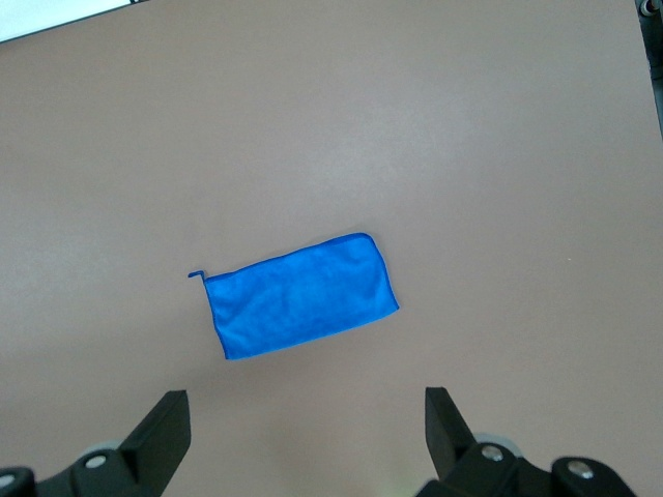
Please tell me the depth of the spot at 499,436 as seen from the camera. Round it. roughly 0.65 meters
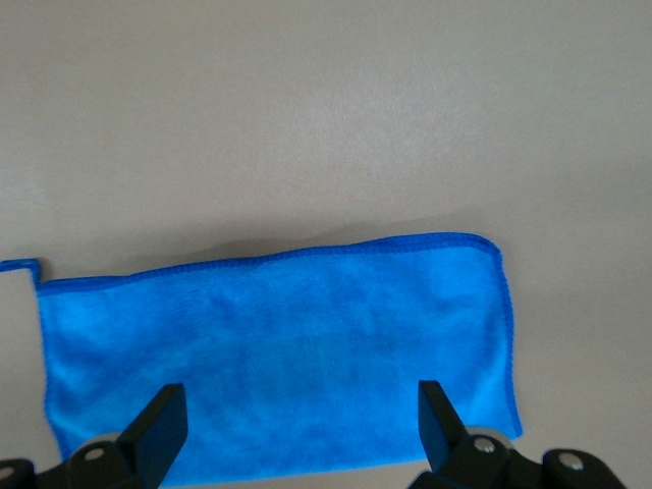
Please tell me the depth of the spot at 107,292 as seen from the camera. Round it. roughly 0.24 meters
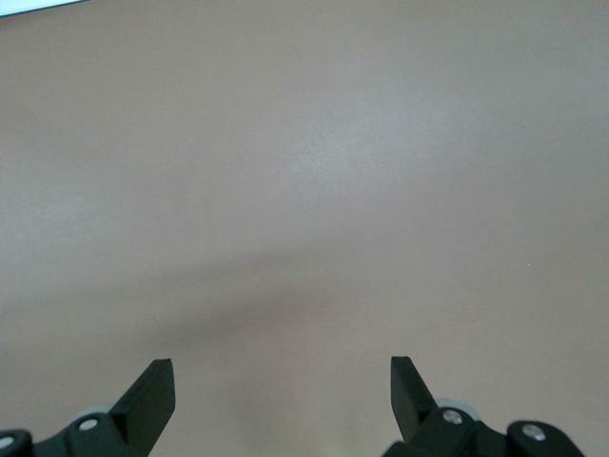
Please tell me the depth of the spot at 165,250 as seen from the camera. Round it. roughly 0.66 meters
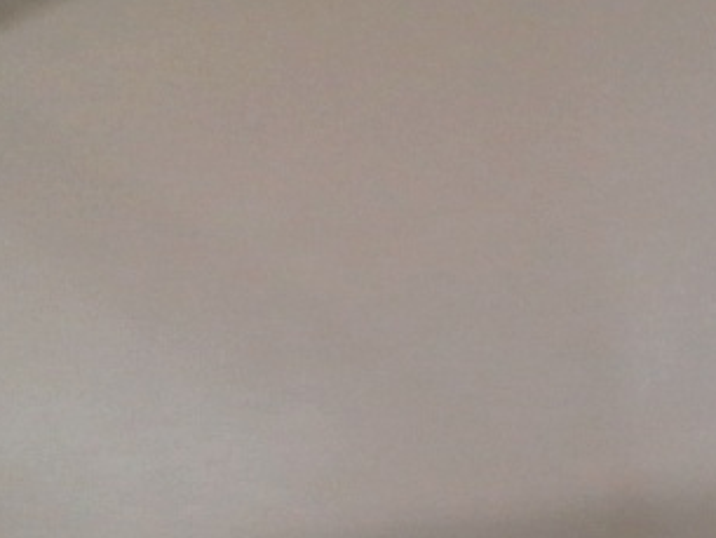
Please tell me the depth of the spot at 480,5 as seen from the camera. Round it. roughly 0.45 meters
